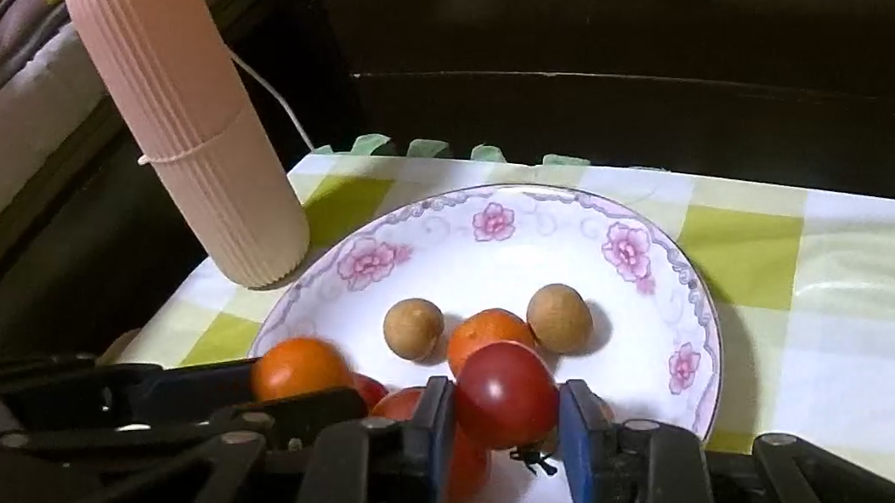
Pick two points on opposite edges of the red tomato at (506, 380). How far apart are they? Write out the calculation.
Actual size ~ 2.5 cm
Endpoints: (506, 341), (506, 448)
Size in pixels = 448 - 341 = 107 px
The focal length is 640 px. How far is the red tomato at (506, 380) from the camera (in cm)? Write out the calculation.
Depth = focal length * actual size / size in pixels = 640 * 2.5 / 107 = 15.0 cm
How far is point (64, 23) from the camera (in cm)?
31.1
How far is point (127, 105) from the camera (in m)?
0.239
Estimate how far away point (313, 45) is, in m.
0.480
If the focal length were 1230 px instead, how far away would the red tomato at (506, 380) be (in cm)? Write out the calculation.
Depth = focal length * actual size / size in pixels = 1230 * 2.5 / 107 = 28.7 cm
